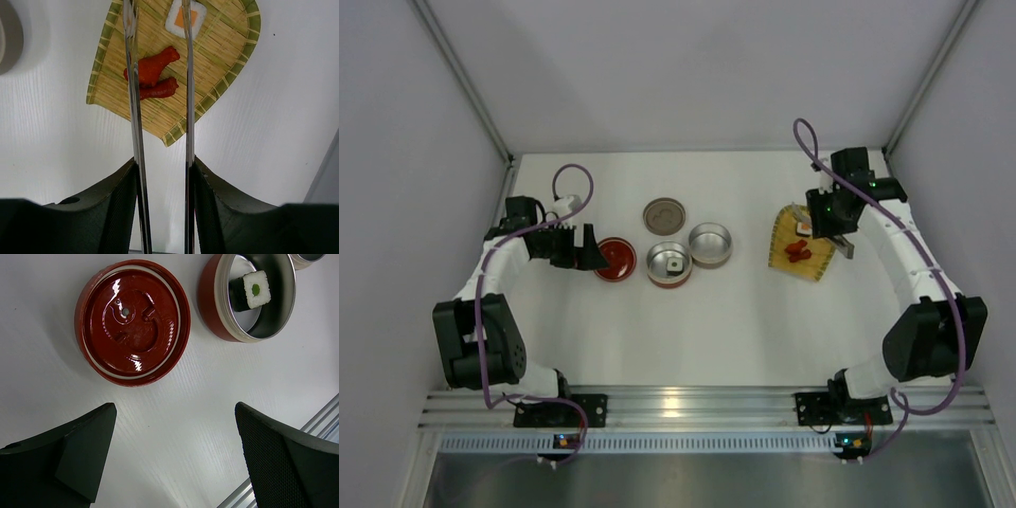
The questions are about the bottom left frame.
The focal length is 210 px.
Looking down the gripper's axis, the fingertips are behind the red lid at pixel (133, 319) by 4 inches.
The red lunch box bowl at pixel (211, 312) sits 5 inches from the gripper's fingertips.
